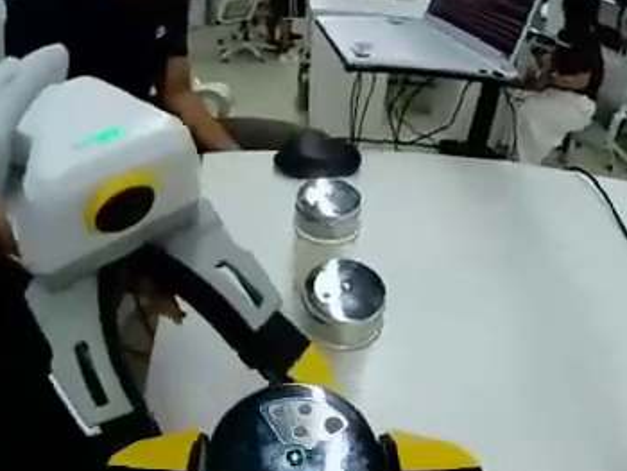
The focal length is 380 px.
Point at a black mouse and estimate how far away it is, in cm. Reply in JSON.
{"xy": [310, 153], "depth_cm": 42.5}
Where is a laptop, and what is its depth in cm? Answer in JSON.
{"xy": [470, 31], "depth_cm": 49.9}
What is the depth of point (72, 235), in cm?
10.4
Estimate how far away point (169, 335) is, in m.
0.275
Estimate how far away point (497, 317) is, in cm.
28.8
